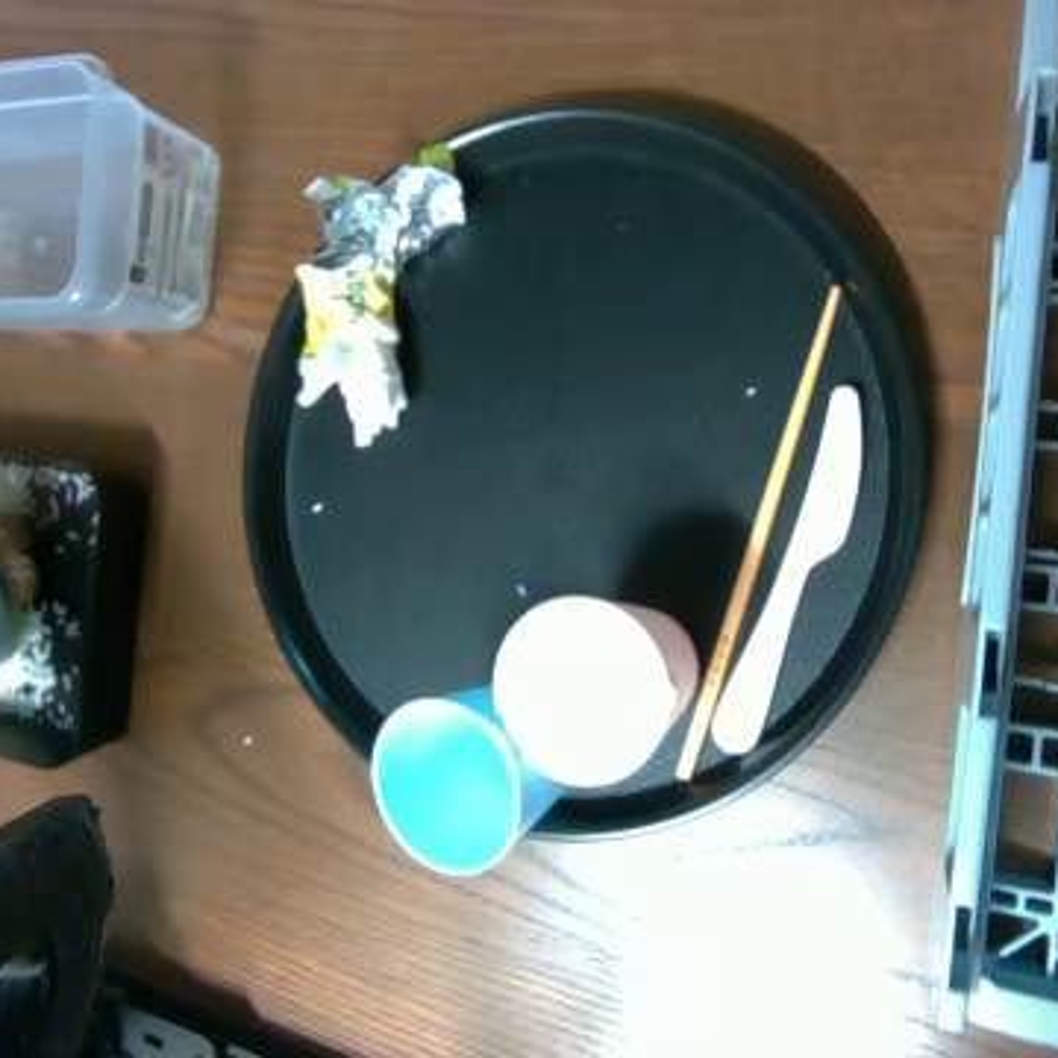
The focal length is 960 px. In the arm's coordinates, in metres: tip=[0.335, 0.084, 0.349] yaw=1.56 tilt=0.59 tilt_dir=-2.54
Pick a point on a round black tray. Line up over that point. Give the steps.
Round black tray: at (609, 310)
Where the gripper would land: (881, 636)
Error right in the image: about -0.129 m
Error up in the image: about 0.159 m
Image right, in the arm's axes = (cos(yaw), sin(yaw)) = (cos(1.56), sin(1.56)) = (0.011, 1.000)
Image up, in the arm's axes = (-sin(yaw), cos(yaw)) = (-1.000, 0.011)
Move = error right * image right + error up * image up = -0.129 * (0.011, 1.000) + 0.159 * (-1.000, 0.011) = (-0.160, -0.127) m
Goal = tip + move = (0.335, 0.084) + (-0.160, -0.127) = (0.175, -0.043) m
Length of the move = sqrt((-0.160)^2 + (-0.127)^2) = 0.204 m
Lined up before the move (within 0.02 m)? 0.204 >= 0.02, so no
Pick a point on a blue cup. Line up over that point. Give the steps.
Blue cup: at (465, 797)
Where the gripper would land: (881, 636)
Error right in the image: about -0.173 m
Error up in the image: about -0.073 m
Image right, in the arm's axes = (cos(yaw), sin(yaw)) = (cos(1.56), sin(1.56)) = (0.011, 1.000)
Image up, in the arm's axes = (-sin(yaw), cos(yaw)) = (-1.000, 0.011)
Move = error right * image right + error up * image up = -0.173 * (0.011, 1.000) + (-0.073) * (-1.000, 0.011) = (0.071, -0.174) m
Goal = tip + move = (0.335, 0.084) + (0.071, -0.174) = (0.406, -0.090) m
Length of the move = sqrt(0.071^2 + (-0.174)^2) = 0.188 m
Lined up before the move (within 0.02 m)? 0.188 >= 0.02, so no
